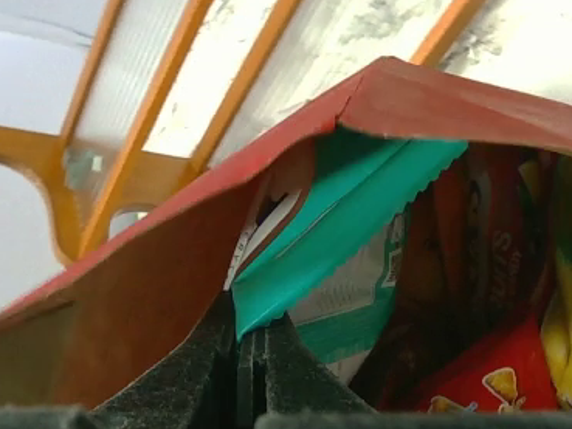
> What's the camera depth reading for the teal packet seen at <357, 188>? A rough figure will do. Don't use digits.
five inches
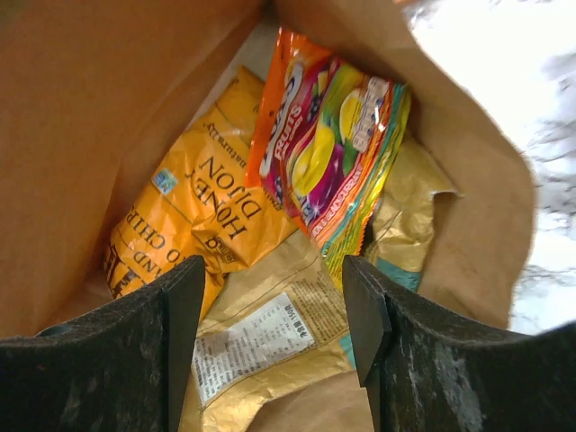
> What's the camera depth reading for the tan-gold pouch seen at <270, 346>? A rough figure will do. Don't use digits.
ten inches
